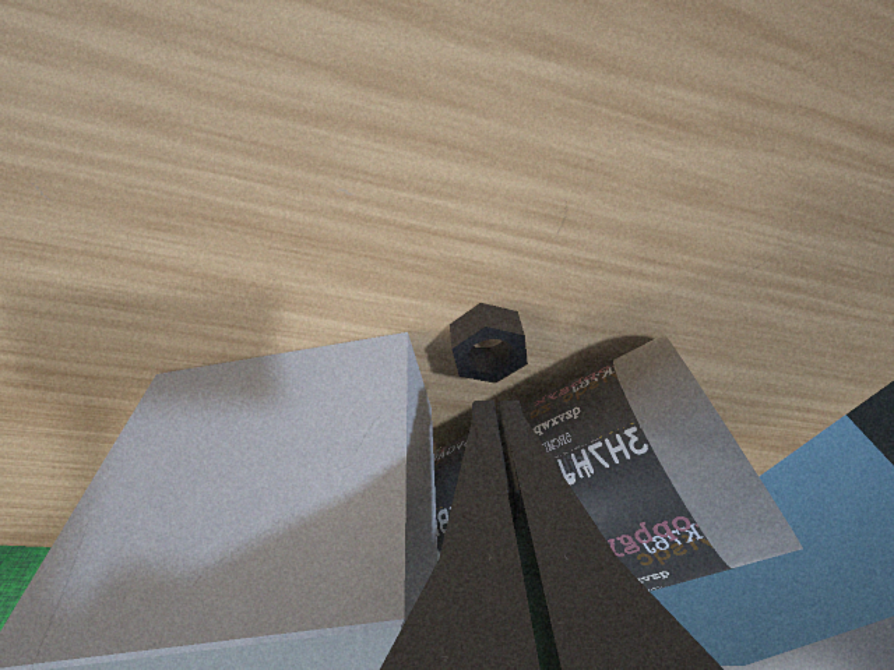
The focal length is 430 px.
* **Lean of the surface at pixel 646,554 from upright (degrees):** 65
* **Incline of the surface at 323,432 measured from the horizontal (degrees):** 90
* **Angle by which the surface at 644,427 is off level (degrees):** 75
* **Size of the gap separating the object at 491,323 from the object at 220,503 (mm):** 12
